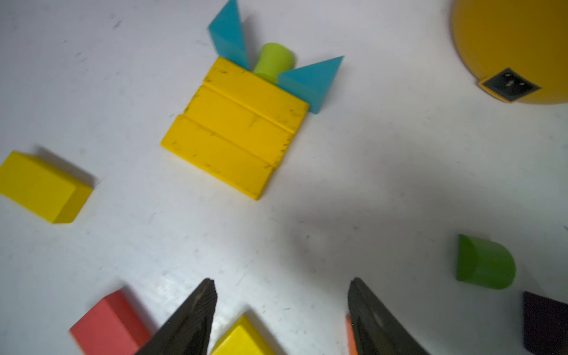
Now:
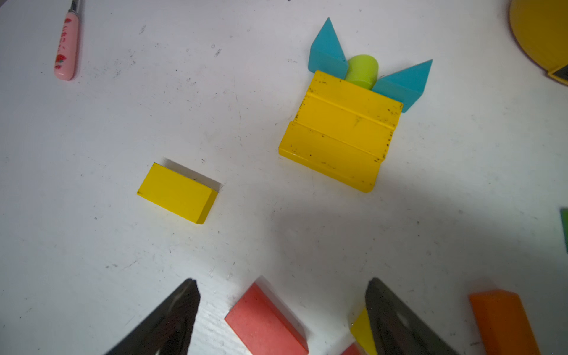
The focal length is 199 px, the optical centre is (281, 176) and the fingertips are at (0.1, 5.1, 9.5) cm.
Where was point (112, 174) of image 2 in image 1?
out of view
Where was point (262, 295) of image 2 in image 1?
[125, 303]
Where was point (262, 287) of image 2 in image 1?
[127, 295]
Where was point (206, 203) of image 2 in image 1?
[69, 202]
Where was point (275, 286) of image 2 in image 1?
[142, 296]
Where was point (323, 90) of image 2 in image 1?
[222, 80]
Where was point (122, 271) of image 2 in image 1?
out of view
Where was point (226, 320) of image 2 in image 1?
[71, 331]
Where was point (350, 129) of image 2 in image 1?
[244, 128]
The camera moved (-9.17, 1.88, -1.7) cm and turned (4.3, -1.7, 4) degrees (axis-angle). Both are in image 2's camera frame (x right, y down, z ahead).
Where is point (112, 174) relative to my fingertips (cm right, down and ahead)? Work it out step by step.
Same point in image 1: out of view, so can't triangulate
Depth by eye ≈ 19.2 cm
Right of the camera = (x - centre x) × depth / focal length = (112 - 281) × 19.2 / 199 = -16.3 cm
Down from the camera = (y - centre y) × depth / focal length = (174 - 176) × 19.2 / 199 = -0.2 cm
From the fingertips = (right, down, depth) - fingertips = (-16.3, -0.2, 19.2) - (0.1, 5.1, 9.5) = (-16.4, -5.3, 9.7) cm
Would the fingertips close on that exact spot? no
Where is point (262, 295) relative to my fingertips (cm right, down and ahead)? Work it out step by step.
Same point in image 1: (125, 303)
Lens distortion: small
With the camera's turn undone = (125, 303) rotated by (-4.3, 1.7, -4) degrees = (136, 333)
Parallax in x = 136 - 262 = -126 px
Pixels from centre = 136 - 281 = -145 px
Depth = (focal length × move right - pixels from centre × move ahead) / parallax = (199 × (-9.17) - (-145) × (-1.7)) / (-126) = (-1824.83 - 246.5) / (-126) = -2071.33 / (-126) = 16.4 cm
Right of the camera ≈ -1.6 cm
Down from the camera ≈ 9.1 cm
From the fingertips = (right, down, depth) - fingertips = (-1.6, 9.1, 16.4) - (0.1, 5.1, 9.5) = (-1.7, 4.0, 6.9) cm
Would the fingertips close on that exact spot? no
